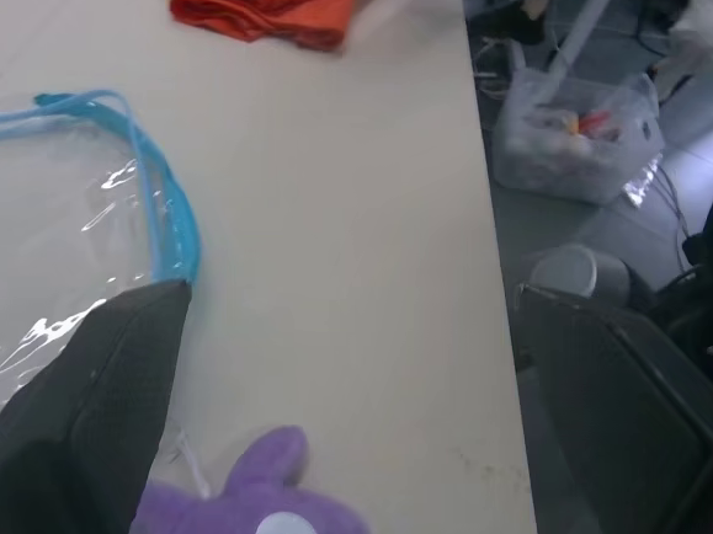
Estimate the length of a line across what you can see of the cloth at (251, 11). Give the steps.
True size ≈ 17.1 cm
Endpoints: (171, 11), (351, 11)
Apparent size = 351 - 171 = 180 px
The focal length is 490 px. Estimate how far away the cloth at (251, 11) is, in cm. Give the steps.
Distance = focal length × true size / apparent size = 490 × 17.1 / 180 = 46.5 cm
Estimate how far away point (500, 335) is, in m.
0.28
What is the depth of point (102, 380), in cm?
6.3
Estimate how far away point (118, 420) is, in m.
0.07
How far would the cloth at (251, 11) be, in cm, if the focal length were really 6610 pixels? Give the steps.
Distance = focal length × true size / apparent size = 6610 × 17.1 / 180 = 628.0 cm
